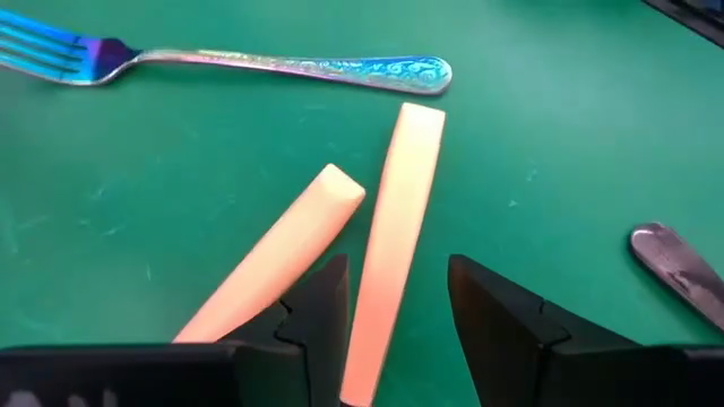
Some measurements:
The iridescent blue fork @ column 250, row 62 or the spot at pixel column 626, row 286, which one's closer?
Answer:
The spot at pixel column 626, row 286.
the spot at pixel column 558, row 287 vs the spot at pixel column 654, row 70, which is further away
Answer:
The spot at pixel column 654, row 70.
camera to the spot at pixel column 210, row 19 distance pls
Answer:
16.8 centimeters.
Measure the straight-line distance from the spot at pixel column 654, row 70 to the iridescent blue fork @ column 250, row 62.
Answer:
18.6 centimeters.
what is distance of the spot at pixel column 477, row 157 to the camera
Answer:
15.1 centimeters.
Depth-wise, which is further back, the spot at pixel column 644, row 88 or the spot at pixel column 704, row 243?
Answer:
The spot at pixel column 644, row 88.
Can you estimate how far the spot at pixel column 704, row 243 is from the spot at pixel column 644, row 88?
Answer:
7.3 centimeters.
